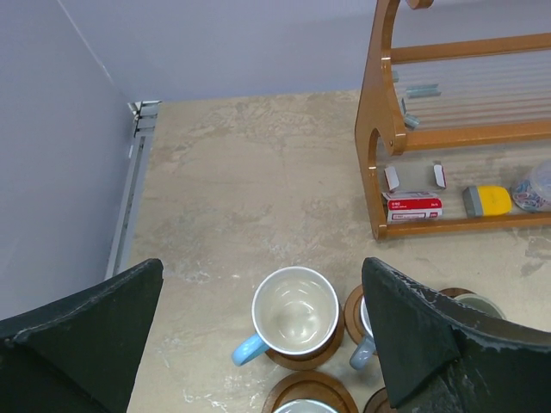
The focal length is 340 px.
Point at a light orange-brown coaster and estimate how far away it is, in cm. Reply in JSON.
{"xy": [318, 386], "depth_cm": 37.7}
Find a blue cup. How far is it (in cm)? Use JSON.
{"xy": [295, 303], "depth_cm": 41.4}
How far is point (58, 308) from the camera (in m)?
0.088
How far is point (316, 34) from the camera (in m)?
0.505
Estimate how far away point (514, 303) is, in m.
0.407
